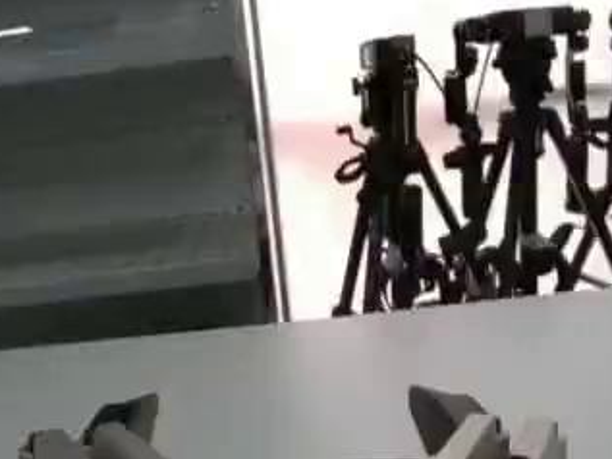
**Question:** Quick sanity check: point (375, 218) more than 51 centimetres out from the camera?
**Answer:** yes

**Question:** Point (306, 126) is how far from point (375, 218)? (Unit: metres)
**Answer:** about 0.346 metres

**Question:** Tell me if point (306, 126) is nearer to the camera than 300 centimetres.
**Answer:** yes

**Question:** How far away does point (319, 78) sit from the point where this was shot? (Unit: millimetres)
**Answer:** about 1426 millimetres

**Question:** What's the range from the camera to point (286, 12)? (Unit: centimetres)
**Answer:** about 142.0 centimetres

